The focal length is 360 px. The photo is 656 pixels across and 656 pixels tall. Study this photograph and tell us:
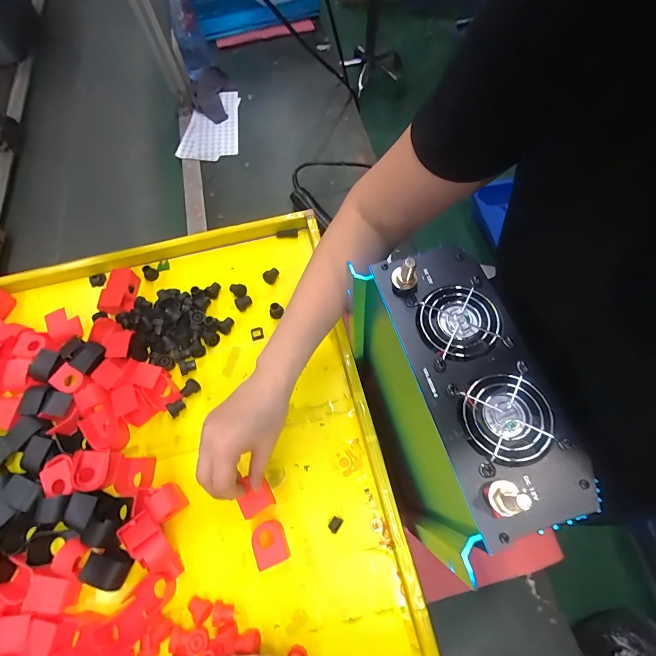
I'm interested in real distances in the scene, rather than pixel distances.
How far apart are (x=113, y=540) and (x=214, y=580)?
11.5 centimetres

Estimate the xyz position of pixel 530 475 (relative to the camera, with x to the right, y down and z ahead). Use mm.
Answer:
(119, 87, 211)

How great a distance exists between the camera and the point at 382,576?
1.276 ft

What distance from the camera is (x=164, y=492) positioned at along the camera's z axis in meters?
0.391

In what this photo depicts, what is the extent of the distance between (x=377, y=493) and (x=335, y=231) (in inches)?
11.72

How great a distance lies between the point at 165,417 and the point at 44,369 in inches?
6.82

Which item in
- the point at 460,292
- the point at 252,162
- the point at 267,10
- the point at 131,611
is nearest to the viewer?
the point at 460,292

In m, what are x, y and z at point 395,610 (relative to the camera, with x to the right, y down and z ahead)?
(0.071, 0.295, 0.374)

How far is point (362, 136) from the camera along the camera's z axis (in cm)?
87.5

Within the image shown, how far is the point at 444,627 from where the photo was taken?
0.480 m

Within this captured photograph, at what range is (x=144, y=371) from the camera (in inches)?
17.82

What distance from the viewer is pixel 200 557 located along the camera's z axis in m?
0.398

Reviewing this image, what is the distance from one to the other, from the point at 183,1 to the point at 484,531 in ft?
3.685

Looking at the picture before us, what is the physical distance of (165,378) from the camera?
1.513 feet

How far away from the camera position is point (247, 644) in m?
0.356

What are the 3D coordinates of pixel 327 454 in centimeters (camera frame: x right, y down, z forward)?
(-0.1, 15.4, 43.7)

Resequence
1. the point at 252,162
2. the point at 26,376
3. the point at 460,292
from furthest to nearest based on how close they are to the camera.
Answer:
the point at 252,162
the point at 26,376
the point at 460,292

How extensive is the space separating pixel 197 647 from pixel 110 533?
0.464 ft

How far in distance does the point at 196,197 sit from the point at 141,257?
25.1 cm

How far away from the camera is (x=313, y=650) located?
358 millimetres

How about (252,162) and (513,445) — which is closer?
(513,445)

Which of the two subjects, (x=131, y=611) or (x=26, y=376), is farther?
(x=26, y=376)

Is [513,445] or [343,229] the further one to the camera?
[343,229]
